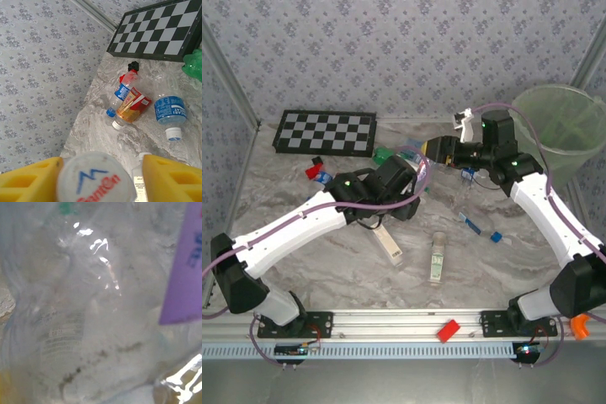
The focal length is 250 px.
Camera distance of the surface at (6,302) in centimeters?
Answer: 31.6
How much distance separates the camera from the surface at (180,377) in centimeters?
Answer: 8.1
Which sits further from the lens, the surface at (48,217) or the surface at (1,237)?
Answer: surface at (1,237)
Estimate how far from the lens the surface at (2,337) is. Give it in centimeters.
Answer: 30.5
